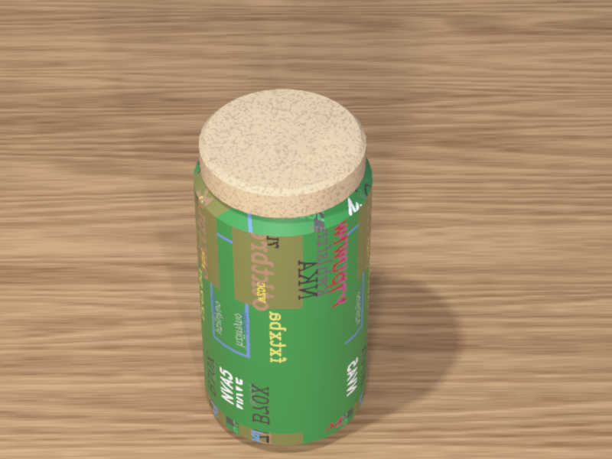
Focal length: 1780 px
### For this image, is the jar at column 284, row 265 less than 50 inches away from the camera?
yep

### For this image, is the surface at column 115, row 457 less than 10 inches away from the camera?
nope

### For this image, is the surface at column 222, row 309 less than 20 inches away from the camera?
nope

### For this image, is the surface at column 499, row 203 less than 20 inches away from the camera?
nope

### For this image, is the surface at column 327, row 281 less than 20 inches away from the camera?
nope

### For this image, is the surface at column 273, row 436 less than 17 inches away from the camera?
nope

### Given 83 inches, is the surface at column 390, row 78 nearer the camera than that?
yep

